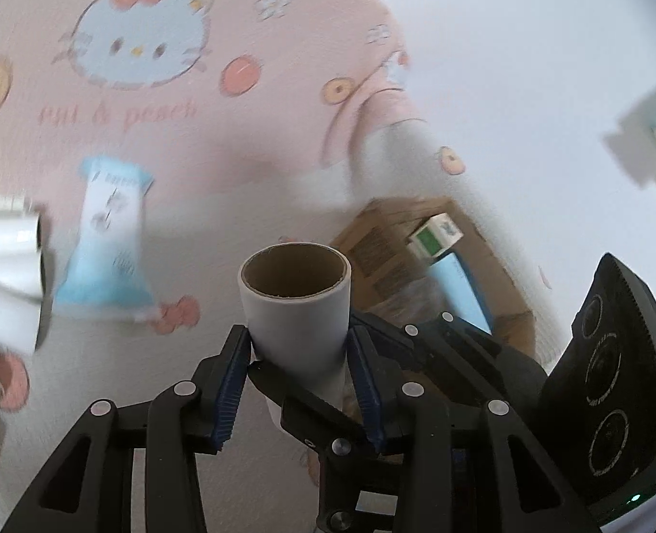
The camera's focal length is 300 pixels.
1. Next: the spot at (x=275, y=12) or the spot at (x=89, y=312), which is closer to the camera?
spot at (x=89, y=312)
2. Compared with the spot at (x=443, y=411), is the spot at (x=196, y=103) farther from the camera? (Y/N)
Y.
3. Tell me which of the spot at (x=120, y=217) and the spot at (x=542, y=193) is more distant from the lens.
spot at (x=542, y=193)
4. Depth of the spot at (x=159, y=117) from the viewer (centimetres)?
28.9
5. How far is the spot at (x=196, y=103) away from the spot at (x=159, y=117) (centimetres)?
5.8
